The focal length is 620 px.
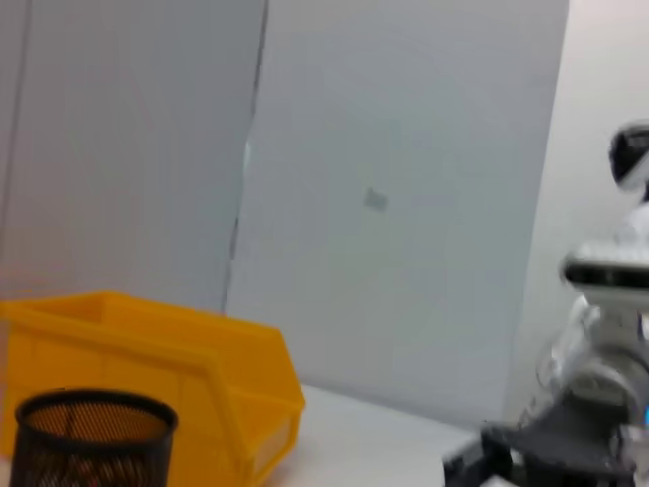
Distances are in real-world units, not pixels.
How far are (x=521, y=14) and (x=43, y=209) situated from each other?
2.040 ft

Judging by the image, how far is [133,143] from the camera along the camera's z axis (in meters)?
0.66

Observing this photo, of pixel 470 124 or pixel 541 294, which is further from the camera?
pixel 541 294

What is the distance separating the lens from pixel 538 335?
2500 millimetres

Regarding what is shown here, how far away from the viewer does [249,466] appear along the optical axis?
0.44 meters

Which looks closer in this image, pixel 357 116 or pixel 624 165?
pixel 357 116

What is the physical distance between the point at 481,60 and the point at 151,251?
1.594 ft

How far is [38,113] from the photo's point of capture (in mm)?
534

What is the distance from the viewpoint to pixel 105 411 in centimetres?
37.0

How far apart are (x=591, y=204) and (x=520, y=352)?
0.65m

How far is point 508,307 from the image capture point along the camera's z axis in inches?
31.76

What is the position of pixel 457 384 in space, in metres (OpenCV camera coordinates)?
(0.185, 0.182, 0.821)

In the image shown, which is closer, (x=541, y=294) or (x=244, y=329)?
(x=244, y=329)

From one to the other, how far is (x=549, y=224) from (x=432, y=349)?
184.2cm

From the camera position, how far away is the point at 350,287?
2.820ft

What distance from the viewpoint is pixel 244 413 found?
1.813 feet

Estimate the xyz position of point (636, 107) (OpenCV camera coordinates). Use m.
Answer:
(1.218, -0.534, 2.386)

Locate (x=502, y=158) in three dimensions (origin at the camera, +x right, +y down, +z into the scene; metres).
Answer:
(0.240, -0.114, 0.808)

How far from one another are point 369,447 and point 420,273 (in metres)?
0.27

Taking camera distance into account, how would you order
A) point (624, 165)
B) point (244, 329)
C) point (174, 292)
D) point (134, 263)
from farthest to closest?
1. point (624, 165)
2. point (174, 292)
3. point (134, 263)
4. point (244, 329)

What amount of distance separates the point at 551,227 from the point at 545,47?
181.9cm

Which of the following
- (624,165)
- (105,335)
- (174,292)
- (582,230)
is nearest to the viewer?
(105,335)

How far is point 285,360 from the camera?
55.9 centimetres
